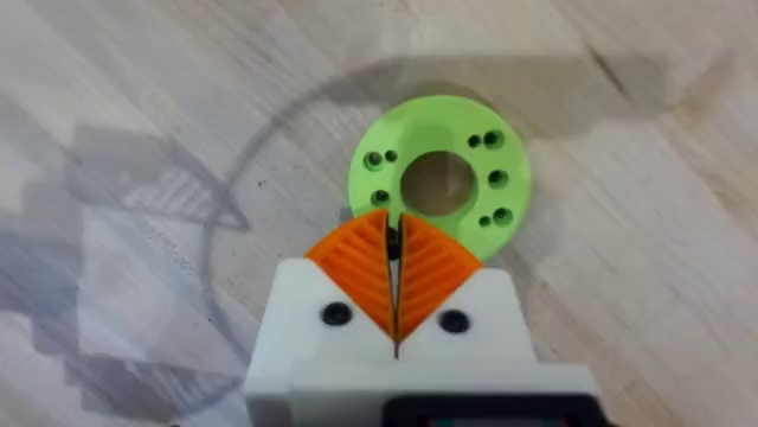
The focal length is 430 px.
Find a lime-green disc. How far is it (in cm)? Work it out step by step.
Location: (435, 123)
Edges: (361, 139), (528, 197)
Apparent size = sqrt((528 - 361)^2 + (197 - 139)^2) = 177 px
True size ≈ 8.7 cm
Distance = focal length * true size / apparent size = 430 * 8.7 / 177 = 21.1 cm
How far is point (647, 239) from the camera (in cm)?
23.5
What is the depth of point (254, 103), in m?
0.226
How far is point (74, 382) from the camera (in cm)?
27.5
